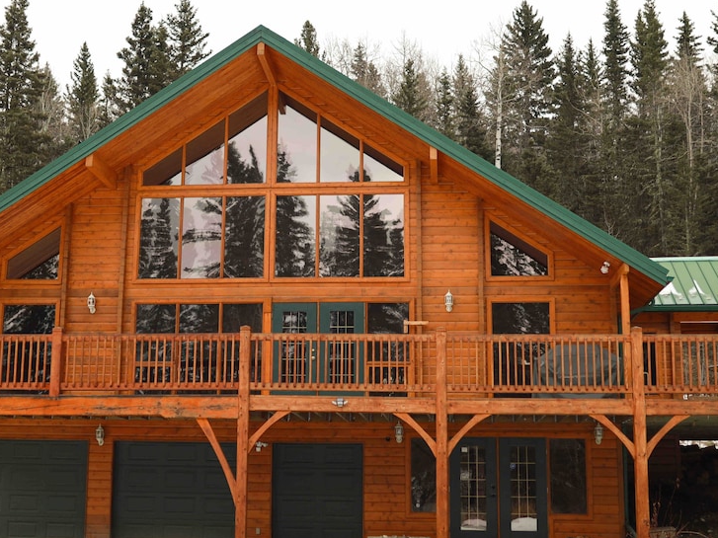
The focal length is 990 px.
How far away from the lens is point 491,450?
59.8ft

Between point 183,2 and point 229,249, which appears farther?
point 183,2

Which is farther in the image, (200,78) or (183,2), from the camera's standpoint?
(183,2)

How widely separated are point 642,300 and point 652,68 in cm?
3361

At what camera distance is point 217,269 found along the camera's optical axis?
60.6ft

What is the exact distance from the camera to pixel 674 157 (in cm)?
4286

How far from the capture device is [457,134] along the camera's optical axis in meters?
41.9

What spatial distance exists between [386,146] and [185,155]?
389 cm

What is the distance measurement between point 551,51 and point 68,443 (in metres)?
36.3

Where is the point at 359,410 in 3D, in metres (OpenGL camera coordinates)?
(0.01, -2.25, -15.84)

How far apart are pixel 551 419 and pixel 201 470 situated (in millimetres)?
6461

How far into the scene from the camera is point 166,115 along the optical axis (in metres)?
18.0

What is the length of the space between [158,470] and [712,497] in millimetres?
10715

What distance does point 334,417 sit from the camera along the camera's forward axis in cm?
1742

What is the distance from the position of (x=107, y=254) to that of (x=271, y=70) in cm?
467

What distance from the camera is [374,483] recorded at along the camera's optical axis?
18.1m

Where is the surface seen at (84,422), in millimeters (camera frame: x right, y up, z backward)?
(-5173, -2904, -18410)

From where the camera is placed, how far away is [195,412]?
16.0 m

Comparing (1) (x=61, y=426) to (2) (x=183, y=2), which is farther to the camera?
(2) (x=183, y=2)

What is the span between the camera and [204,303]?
18.3 metres

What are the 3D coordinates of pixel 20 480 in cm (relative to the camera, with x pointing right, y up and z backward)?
(-640, -399, -1841)
